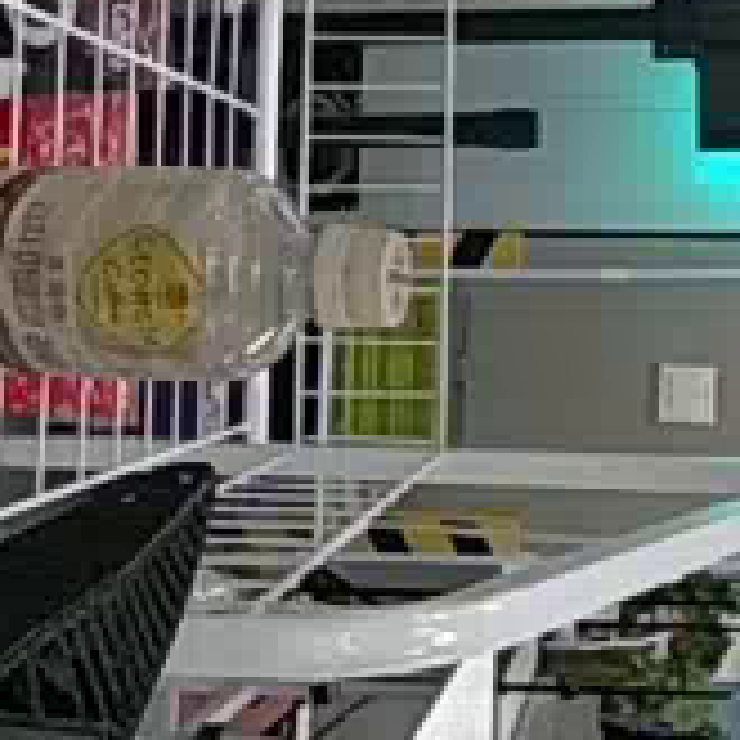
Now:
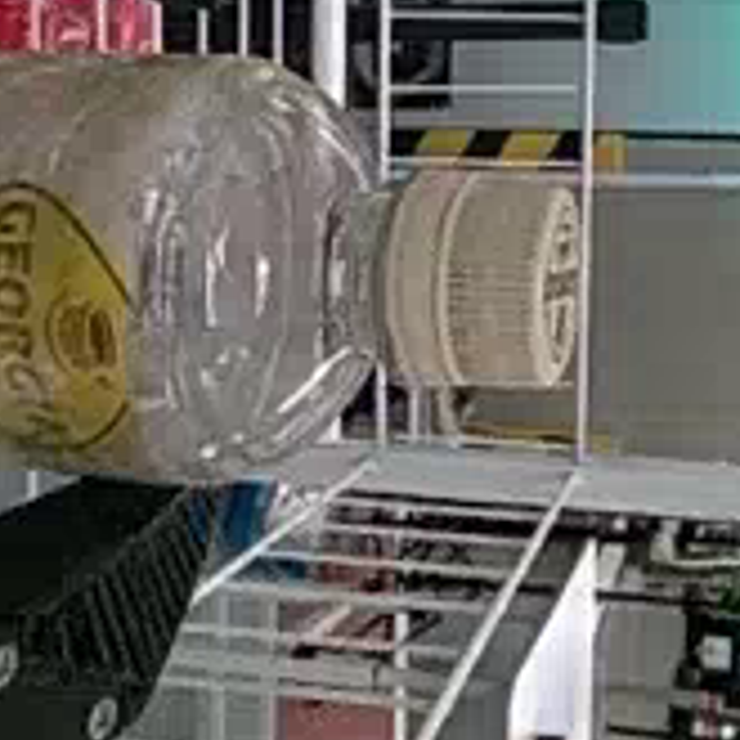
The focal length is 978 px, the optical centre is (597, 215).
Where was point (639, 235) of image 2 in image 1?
[535, 327]
